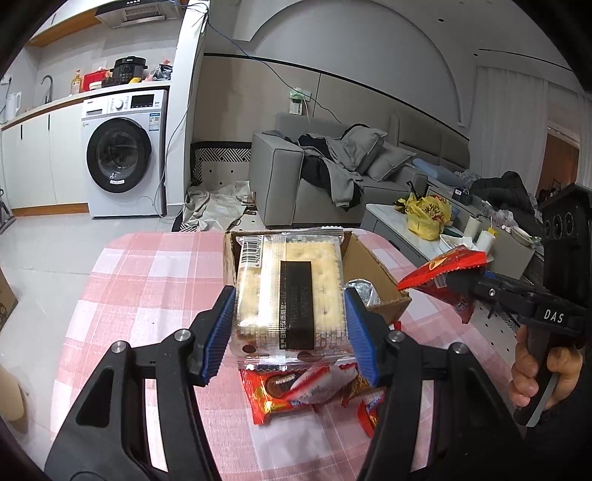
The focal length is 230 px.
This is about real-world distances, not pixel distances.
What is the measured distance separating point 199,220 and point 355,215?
61.47 inches

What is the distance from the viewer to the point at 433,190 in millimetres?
2099

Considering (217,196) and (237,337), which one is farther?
(217,196)

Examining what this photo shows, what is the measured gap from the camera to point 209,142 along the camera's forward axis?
98.94 inches

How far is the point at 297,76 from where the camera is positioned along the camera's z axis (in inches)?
97.29

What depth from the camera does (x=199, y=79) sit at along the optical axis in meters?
2.144

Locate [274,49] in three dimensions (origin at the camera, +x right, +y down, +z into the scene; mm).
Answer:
(-193, -2311, 2212)

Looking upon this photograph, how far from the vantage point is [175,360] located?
61 millimetres

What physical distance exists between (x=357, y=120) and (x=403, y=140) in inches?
36.54

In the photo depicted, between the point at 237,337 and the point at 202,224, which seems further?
the point at 202,224

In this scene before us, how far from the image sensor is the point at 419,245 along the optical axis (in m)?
1.122

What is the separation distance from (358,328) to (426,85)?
4.679m

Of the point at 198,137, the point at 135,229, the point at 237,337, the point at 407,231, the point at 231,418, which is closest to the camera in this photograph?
the point at 237,337

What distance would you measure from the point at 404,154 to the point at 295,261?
2.920 metres

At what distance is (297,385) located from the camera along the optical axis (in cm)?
25.0

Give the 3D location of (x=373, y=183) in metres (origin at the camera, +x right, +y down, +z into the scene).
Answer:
(0.880, -0.513, 2.266)

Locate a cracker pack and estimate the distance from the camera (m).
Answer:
[292, 292], 0.126 m

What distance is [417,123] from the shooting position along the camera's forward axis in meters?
3.184
